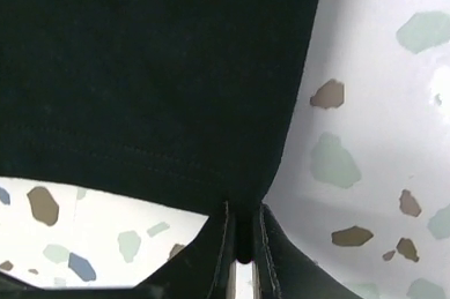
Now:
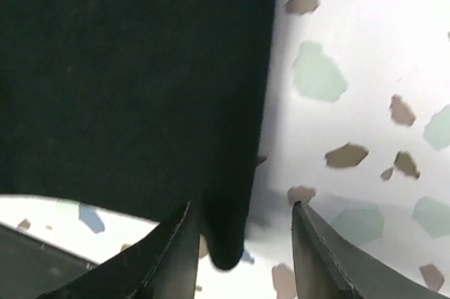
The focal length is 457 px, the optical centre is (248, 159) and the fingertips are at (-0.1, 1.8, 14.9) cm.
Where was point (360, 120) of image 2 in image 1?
[369, 207]
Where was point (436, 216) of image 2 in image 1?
[429, 296]
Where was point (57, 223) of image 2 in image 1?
[43, 267]
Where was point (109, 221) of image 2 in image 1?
[101, 268]
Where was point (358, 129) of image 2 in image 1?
[366, 215]
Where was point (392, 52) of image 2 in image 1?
[408, 152]
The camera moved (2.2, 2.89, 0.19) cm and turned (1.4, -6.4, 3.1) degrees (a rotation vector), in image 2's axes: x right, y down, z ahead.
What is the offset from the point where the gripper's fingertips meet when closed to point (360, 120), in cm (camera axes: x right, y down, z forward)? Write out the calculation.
In image 1: (369, 207)
Lens distortion: small
Corrected for the turn = (369, 207) rotated by (-1.4, 6.4, -3.1) degrees = (429, 212)
Shift in y = 212 − 120 = 92 px
Pixels from centre = 212 − 159 = 53 px
Depth = (focal length × move down − pixels from centre × move ahead) ÷ shift = (457 × 2.89 − 53 × 0.19) ÷ 92 = (1320.73 − 10.07) ÷ 92 = 1310.66 ÷ 92 = 14.2 cm
Right of the camera = (x − centre x) × depth ÷ focal length = (360 − 248) × 14.2 ÷ 457 = 3.5 cm
Down from the camera = (y − centre y) × depth ÷ focal length = (120 − 159) × 14.2 ÷ 457 = -1.2 cm
From the fingertips = (right, down, depth) − fingertips = (3.5, -1.2, 14.2) − (-0.1, 1.8, 14.9) = (3.6, -3.0, -0.7) cm
Between the fingers? no
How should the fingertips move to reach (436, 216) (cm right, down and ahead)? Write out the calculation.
In image 1: (429, 296)
Lens distortion: small
Corrected for the turn = (429, 296) rotated by (-1.4, 6.4, -3.1) degrees = (501, 304)
Shift in y = 304 − 216 = 88 px
Pixels from centre = 304 − 159 = 145 px
Depth = (focal length × move down − pixels from centre × move ahead) ÷ shift = (457 × 2.89 − 145 × 0.19) ÷ 88 = (1320.73 − 27.55) ÷ 88 = 1293.18 ÷ 88 = 14.7 cm
Right of the camera = (x − centre x) × depth ÷ focal length = (436 − 248) × 14.7 ÷ 457 = 6.0 cm
Down from the camera = (y − centre y) × depth ÷ focal length = (216 − 159) × 14.7 ÷ 457 = 1.8 cm
From the fingertips = (right, down, depth) − fingertips = (6.0, 1.8, 14.7) − (-0.1, 1.8, 14.9) = (6.1, 0.0, -0.2) cm
Between the fingers? no
